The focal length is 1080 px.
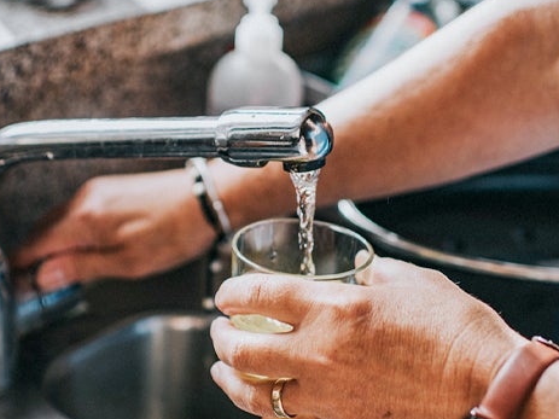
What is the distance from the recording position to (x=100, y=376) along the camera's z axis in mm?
1113

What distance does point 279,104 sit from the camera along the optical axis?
1.28 metres

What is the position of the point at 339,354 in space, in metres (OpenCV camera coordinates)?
(0.04, 0.10, 0.72)

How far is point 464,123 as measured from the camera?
1.06m

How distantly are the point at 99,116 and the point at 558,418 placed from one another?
73 centimetres

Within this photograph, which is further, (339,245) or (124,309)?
(124,309)

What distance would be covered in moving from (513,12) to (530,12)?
16 mm

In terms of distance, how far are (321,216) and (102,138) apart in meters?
0.44

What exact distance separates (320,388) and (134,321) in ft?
1.48

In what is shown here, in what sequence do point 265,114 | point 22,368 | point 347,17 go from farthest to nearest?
point 347,17 > point 22,368 > point 265,114

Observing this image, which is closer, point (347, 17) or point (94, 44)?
point (94, 44)

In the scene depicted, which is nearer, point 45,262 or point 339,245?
point 339,245

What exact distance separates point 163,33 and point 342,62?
323 millimetres

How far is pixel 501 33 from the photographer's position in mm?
1040

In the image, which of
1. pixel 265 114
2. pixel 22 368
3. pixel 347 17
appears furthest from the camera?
pixel 347 17

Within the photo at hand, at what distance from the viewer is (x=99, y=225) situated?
3.53ft

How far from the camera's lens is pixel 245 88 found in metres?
1.26

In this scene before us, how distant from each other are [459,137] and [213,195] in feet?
0.82

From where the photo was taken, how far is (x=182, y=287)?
1.20m

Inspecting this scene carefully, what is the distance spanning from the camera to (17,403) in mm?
989

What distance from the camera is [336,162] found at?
106 cm

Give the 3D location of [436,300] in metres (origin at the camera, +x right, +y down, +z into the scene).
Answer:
(0.11, 0.06, 0.73)

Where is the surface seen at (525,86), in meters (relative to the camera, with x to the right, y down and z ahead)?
(0.24, -0.12, 1.05)
